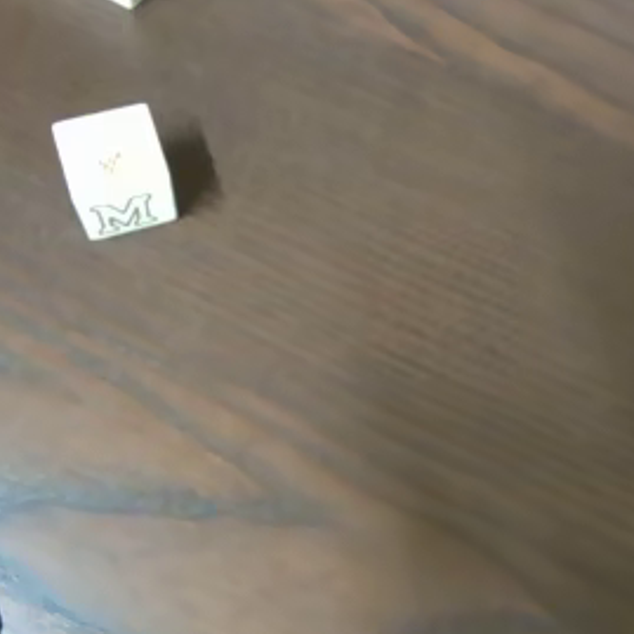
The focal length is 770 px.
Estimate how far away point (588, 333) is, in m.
0.28
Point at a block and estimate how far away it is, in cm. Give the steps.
Pixel: (109, 144)
Edge pixels: (100, 114), (131, 230)
Apparent span = √((131 - 100)² + (230 - 114)²) = 120 px
True span ≈ 3.8 cm
Depth = focal length × true span / apparent span = 770 × 3.8 / 120 = 24.4 cm
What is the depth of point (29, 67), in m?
0.28
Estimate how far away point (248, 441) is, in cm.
24.7
